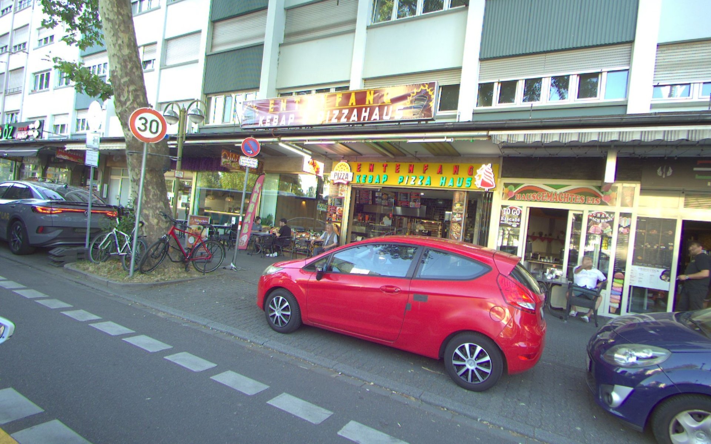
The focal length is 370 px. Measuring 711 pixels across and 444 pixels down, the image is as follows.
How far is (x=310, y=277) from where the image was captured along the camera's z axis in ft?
15.3

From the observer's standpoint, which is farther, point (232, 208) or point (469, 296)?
point (232, 208)

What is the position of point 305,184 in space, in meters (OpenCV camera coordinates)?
(-1.76, -1.53, 12.39)

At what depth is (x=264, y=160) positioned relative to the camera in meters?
13.1

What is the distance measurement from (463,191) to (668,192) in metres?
4.36

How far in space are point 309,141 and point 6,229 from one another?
713 centimetres

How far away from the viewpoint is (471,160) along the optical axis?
31.2 feet

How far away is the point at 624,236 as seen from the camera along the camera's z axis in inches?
310

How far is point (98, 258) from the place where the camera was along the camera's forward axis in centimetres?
751

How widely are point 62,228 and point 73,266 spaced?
4.87 ft

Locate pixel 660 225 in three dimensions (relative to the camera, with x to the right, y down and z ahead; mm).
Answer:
(6698, -130, 8083)

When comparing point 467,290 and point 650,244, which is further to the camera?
point 650,244

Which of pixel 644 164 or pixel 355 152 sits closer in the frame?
pixel 644 164

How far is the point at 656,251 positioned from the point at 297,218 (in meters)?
11.0

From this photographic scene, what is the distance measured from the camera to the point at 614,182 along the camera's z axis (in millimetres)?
6872

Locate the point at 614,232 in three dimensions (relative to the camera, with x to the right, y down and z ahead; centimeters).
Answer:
(559, 2, 795)

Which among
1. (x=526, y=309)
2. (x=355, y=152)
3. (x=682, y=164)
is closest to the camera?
(x=526, y=309)

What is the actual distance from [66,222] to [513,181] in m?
10.3

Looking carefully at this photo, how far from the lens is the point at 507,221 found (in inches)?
354

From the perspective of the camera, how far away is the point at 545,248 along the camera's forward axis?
43.1 feet

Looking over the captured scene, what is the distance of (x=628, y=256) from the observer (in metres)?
7.77

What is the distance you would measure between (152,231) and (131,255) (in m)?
0.61

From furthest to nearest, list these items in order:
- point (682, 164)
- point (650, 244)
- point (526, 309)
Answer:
point (650, 244), point (682, 164), point (526, 309)
